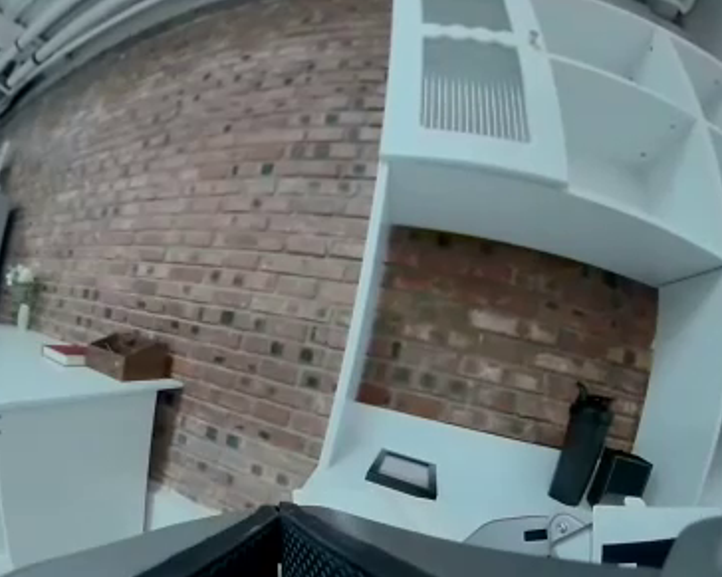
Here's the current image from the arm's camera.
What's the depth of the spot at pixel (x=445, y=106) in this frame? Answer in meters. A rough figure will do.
The spot at pixel (x=445, y=106) sits about 0.51 meters away.
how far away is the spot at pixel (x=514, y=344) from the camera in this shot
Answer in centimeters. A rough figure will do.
Roughly 72 centimeters from the viewpoint.
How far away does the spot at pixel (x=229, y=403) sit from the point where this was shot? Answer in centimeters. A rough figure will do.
Depth: 73 centimeters.
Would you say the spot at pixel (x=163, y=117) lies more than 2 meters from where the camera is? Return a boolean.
False
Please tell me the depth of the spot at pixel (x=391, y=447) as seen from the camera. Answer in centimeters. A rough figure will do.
The spot at pixel (x=391, y=447) sits about 61 centimeters away.
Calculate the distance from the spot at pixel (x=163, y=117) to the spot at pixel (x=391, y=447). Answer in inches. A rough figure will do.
About 55 inches.
